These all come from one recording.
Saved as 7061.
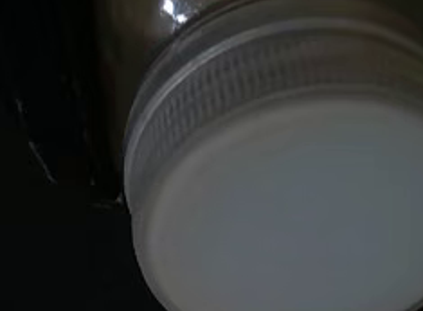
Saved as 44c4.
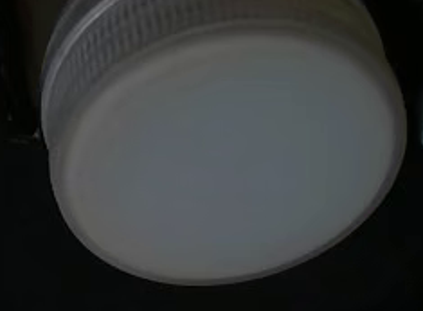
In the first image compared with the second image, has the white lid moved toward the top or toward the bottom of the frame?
Toward the bottom
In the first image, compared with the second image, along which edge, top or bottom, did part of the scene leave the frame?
Bottom
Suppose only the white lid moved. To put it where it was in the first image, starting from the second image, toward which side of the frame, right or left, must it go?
Right
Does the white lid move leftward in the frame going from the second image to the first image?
No
